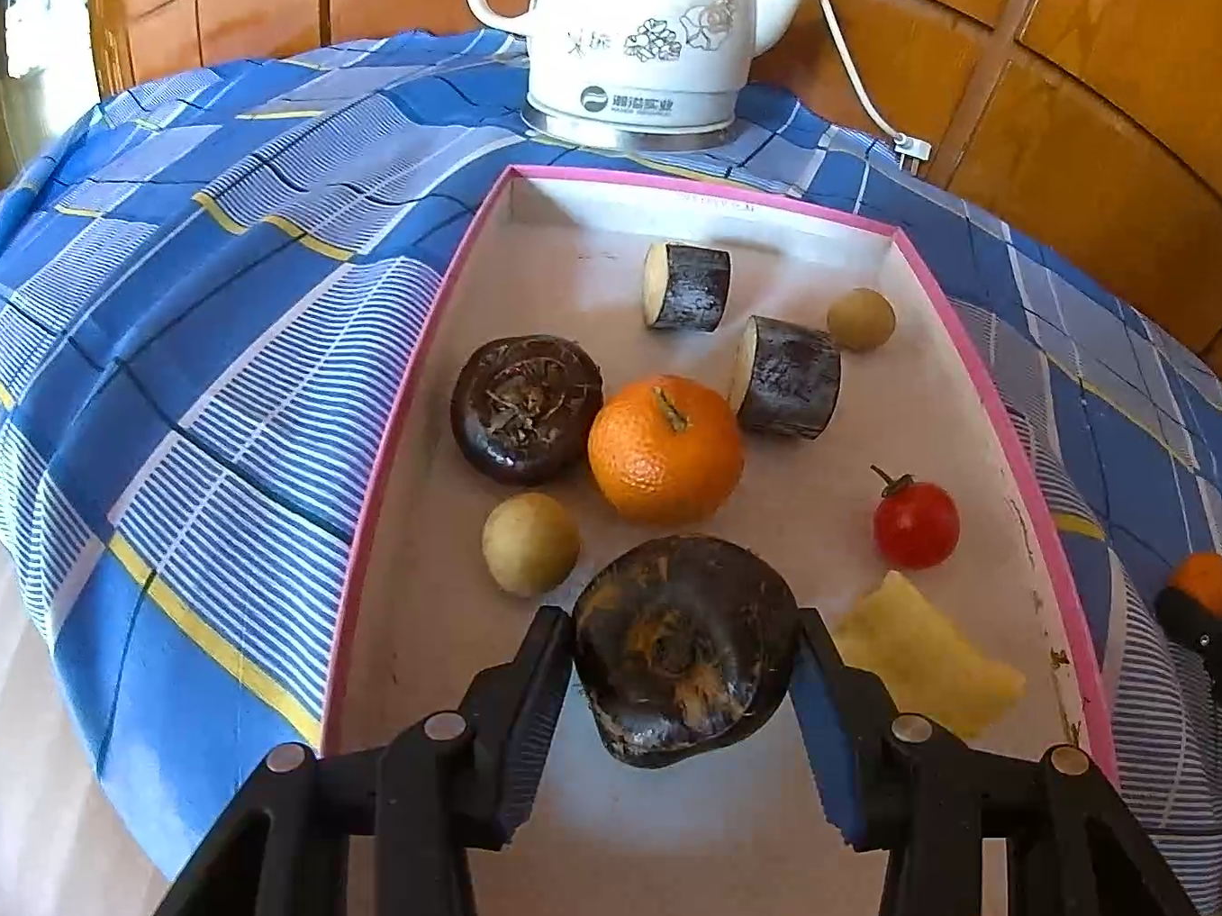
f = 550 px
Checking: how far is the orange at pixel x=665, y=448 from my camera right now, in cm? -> 12.7 cm
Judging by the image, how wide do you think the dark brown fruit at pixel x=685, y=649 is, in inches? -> 1.8 in
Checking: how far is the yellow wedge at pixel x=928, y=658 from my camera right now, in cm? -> 11.1 cm
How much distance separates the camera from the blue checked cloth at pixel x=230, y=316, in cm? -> 16.5 cm
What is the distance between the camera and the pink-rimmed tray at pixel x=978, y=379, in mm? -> 182 mm
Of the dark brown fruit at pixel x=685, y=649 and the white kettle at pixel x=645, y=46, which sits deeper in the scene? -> the white kettle
